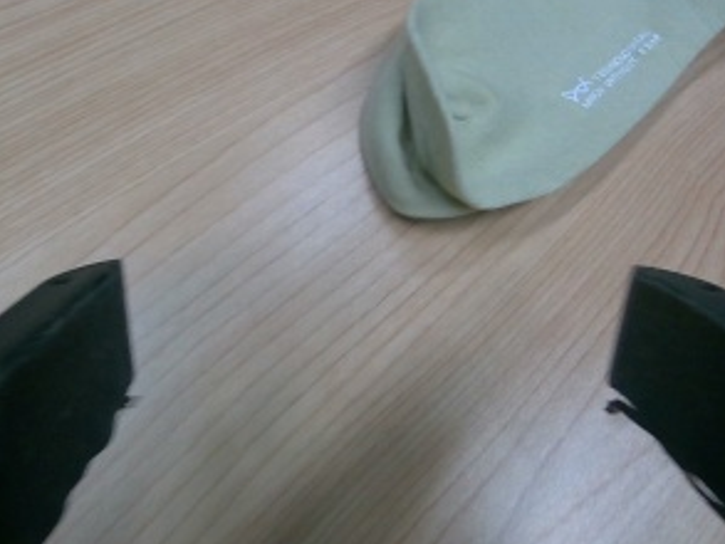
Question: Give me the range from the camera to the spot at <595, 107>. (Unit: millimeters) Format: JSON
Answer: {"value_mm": 183}

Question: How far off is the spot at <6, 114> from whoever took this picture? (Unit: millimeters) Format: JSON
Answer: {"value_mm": 152}

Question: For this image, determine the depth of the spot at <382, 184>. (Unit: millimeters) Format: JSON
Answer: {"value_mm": 157}

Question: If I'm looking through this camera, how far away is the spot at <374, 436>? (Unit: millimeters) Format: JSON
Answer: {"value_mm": 130}

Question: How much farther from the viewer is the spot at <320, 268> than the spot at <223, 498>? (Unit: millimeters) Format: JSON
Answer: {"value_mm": 28}

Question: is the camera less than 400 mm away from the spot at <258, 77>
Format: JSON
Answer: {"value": true}

